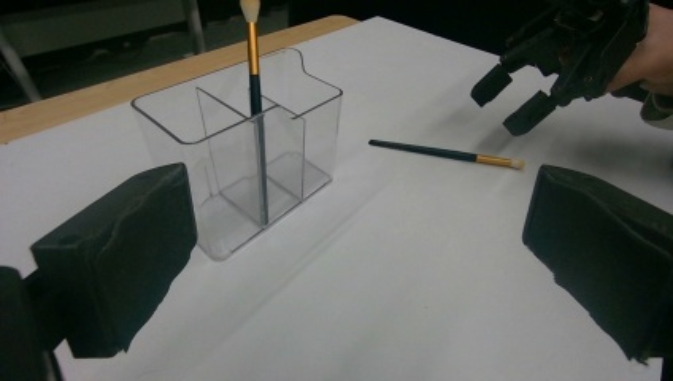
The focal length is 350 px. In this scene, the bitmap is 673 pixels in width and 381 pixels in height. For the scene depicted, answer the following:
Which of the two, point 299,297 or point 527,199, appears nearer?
point 299,297

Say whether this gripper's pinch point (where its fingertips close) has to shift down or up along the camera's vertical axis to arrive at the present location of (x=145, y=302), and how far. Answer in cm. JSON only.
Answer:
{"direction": "down", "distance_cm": 2.1}

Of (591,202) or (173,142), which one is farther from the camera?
(173,142)

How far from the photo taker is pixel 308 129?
243 millimetres

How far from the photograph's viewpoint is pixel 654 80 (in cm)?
29.5

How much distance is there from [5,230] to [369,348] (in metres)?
0.268

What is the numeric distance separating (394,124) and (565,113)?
0.781 feet

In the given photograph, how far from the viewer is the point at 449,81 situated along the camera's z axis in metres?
0.483

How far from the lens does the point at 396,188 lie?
31.3 cm

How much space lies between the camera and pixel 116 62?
5.964 feet

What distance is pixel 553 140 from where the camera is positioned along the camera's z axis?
1.287 feet

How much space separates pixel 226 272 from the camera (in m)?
0.236

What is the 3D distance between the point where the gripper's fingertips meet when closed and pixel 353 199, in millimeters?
186

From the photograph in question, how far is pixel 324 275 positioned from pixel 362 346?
54 mm

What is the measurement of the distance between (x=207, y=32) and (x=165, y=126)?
2.346 m

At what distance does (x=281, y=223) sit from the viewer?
0.272 meters

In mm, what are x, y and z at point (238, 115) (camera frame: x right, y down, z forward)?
(-58, -45, 203)

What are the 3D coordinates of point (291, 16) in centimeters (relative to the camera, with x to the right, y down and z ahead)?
(-19.5, -75.1, 148.2)

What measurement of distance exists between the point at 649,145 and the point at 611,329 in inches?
18.20

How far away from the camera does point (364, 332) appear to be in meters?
0.213

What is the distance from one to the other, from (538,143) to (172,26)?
2.226m

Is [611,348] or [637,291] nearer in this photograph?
[637,291]

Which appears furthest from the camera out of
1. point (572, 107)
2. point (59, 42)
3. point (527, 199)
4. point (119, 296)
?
point (59, 42)

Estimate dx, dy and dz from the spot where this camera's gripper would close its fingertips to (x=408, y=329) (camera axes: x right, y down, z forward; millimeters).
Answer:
(36, 85, 105)

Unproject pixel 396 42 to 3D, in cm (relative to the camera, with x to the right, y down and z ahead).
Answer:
(10.0, -25.0, 57.8)

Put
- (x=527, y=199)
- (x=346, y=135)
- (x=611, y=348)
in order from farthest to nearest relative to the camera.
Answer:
(x=346, y=135) → (x=527, y=199) → (x=611, y=348)

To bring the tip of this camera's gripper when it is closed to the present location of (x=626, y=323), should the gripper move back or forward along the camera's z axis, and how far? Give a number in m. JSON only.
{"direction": "back", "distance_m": 0.046}
